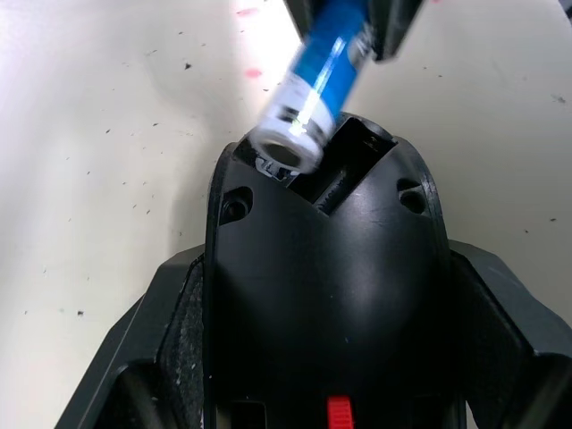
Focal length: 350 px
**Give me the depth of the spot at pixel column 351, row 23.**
2.7 inches

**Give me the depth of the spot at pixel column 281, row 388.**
2.8 inches

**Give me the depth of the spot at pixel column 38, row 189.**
5.0 inches

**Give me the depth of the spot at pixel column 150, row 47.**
6.0 inches

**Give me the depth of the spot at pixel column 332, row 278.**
3.0 inches

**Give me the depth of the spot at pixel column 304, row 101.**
2.6 inches

